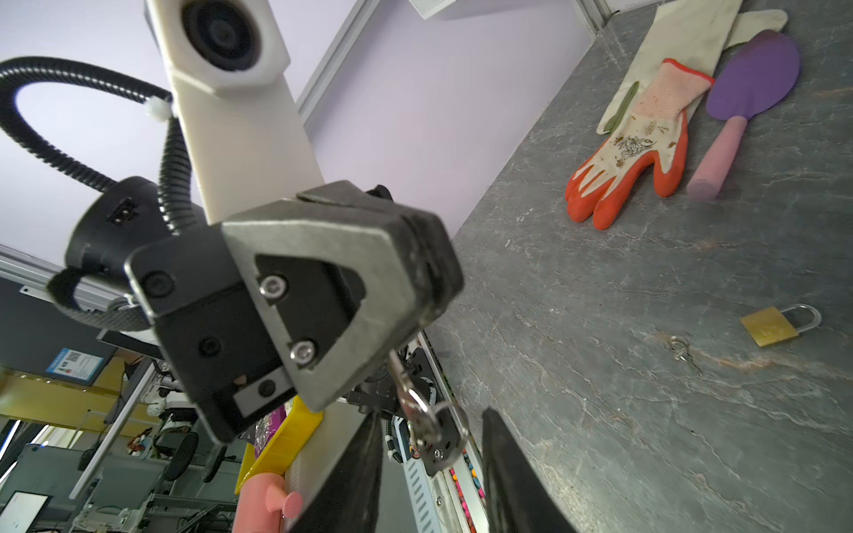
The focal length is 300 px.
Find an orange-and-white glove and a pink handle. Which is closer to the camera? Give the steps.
Orange-and-white glove: pixel (647, 141), depth ≈ 39.2 cm
Pink handle: pixel (706, 182), depth ≈ 29.6 cm
Depths: 29.6 < 39.2
Closer: pink handle
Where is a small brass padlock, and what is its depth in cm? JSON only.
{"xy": [768, 326], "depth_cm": 23.9}
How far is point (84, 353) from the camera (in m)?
0.647
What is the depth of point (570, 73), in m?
0.691
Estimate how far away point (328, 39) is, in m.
0.528
